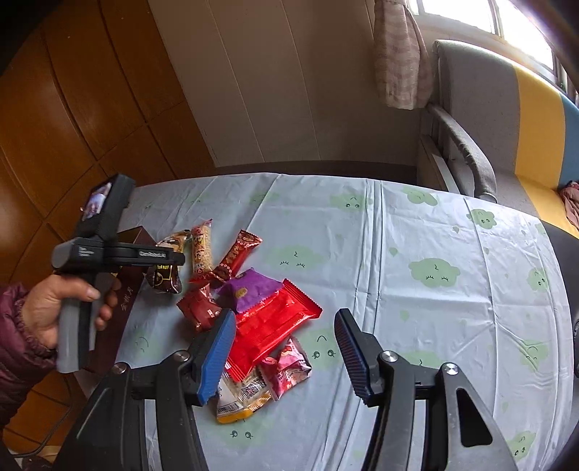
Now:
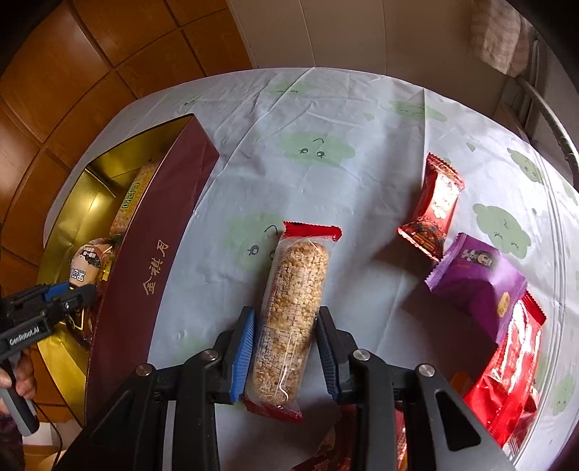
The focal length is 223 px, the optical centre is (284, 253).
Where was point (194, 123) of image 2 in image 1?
[143, 231]
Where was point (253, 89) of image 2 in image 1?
[180, 200]
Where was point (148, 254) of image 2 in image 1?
[123, 292]
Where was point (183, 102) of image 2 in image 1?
[144, 205]
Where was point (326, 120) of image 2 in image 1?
[206, 221]
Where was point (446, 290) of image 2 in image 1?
[222, 293]
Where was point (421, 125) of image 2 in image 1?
[256, 210]
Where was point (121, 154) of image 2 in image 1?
hidden
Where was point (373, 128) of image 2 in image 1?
[227, 221]
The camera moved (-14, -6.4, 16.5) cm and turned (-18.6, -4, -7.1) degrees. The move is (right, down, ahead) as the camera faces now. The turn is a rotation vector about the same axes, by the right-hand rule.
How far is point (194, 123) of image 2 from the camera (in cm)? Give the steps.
In image 1: (143, 231)
Lens distortion: too large to triangulate
Estimated depth ≈ 15.8 cm
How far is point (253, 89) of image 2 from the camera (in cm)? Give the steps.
In image 1: (180, 200)
Lens distortion: too large to triangulate
Estimated depth ≈ 24.8 cm
